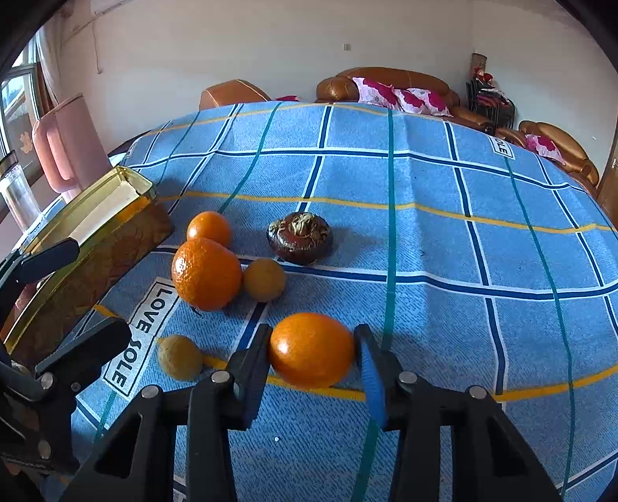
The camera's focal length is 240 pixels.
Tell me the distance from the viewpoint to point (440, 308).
13.3 cm
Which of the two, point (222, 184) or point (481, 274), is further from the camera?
Point (222, 184)
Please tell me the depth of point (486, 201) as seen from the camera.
19.3 cm
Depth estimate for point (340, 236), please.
18.5 cm
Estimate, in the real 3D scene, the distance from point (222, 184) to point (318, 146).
11.7 cm
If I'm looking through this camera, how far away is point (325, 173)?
24.1 cm
